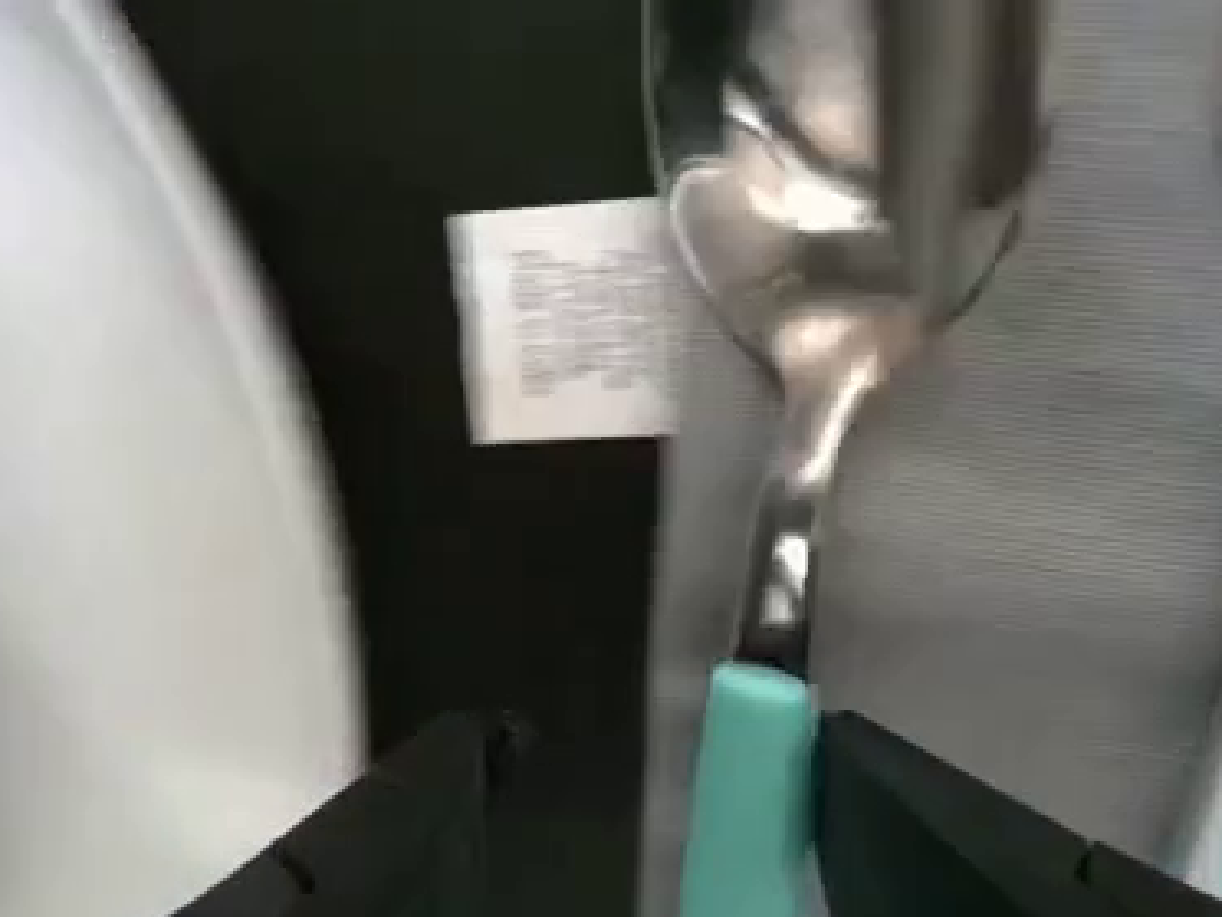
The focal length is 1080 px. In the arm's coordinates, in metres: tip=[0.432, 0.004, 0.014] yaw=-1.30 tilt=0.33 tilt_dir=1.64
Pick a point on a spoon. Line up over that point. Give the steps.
Spoon: at (744, 856)
Where the gripper would land: (671, 777)
Error right in the picture ≈ 0.009 m
Error up in the picture ≈ -0.007 m
Picture right, in the arm's axes = (cos(yaw), sin(yaw)) = (cos(-1.30), sin(-1.30)) = (0.267, -0.964)
Picture up, in the arm's axes = (-sin(yaw), cos(yaw)) = (0.964, 0.267)
Move = error right × picture right + error up × picture up = 0.009 × (0.267, -0.964) + (-0.007) × (0.964, 0.267) = (-0.004, -0.011) m
Target = tip + move = (0.432, 0.004) + (-0.004, -0.011) = (0.428, -0.007) m
Distance to move = √((-0.004)² + (-0.011)²) = 0.012 m
Lined up to begin with (within 0.02 m)? 0.012 < 0.02, so yes
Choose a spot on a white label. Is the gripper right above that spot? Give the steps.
White label: at (563, 323)
Where the gripper would land: (671, 777)
Error right in the picture ≈ -0.015 m
Error up in the picture ≈ 0.044 m
Picture right, in the arm's axes = (cos(yaw), sin(yaw)) = (cos(-1.30), sin(-1.30)) = (0.267, -0.964)
Picture up, in the arm's axes = (-sin(yaw), cos(yaw)) = (0.964, 0.267)
Move = error right × picture right + error up × picture up = -0.015 × (0.267, -0.964) + 0.044 × (0.964, 0.267) = (0.038, 0.026) m
Target = tip + move = (0.432, 0.004) + (0.038, 0.026) = (0.470, 0.030) m
Distance to move = √(0.038² + 0.026²) = 0.046 m
Lined up (within 0.02 m)? 0.046 ≥ 0.02, so no
